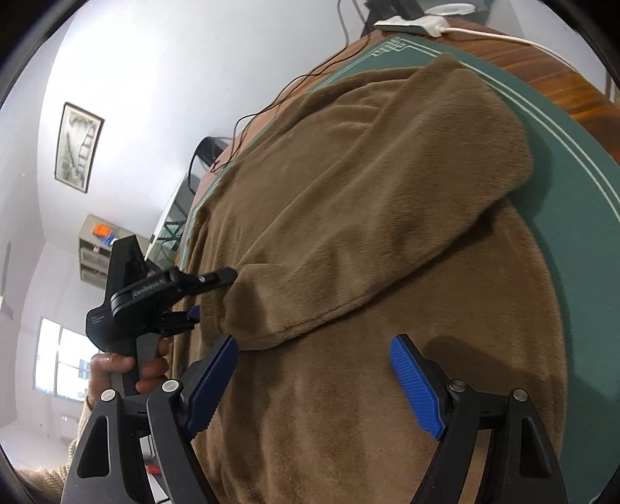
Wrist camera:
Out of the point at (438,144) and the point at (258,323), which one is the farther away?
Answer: the point at (258,323)
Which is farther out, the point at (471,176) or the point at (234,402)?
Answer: the point at (234,402)
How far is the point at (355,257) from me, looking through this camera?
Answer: 145 mm
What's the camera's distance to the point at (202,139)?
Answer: 1761 mm
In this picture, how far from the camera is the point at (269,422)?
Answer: 164 mm
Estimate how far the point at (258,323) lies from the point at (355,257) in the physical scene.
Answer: 98 mm
